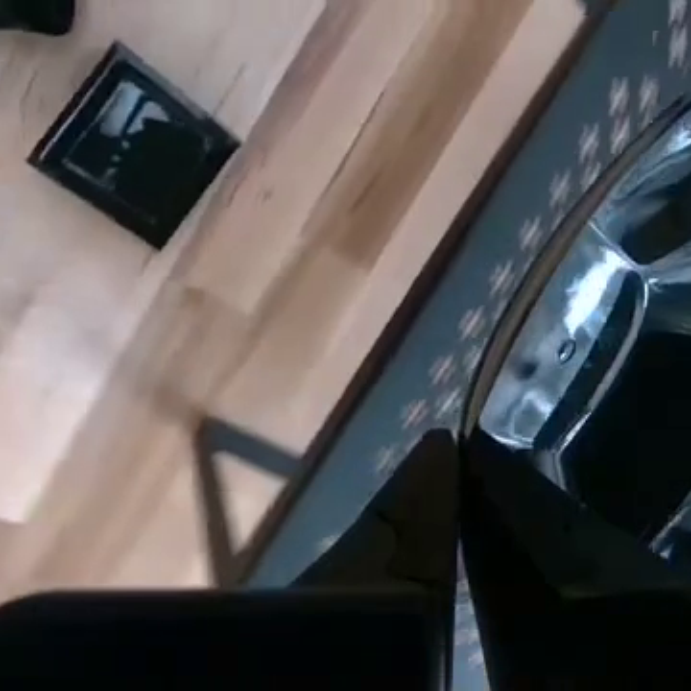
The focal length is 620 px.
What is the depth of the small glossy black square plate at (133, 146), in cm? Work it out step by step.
Actual size ≈ 6.1 cm
Edge pixels: (93, 205), (177, 92)
Size in pixels = √((177 - 93)² + (205 - 92)²) = 141 px
Distance from the camera = focal length × actual size / size in pixels = 620 × 6.1 / 141 = 26.8 cm
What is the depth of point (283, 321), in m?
0.321
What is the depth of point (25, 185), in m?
0.264
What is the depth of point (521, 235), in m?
0.184
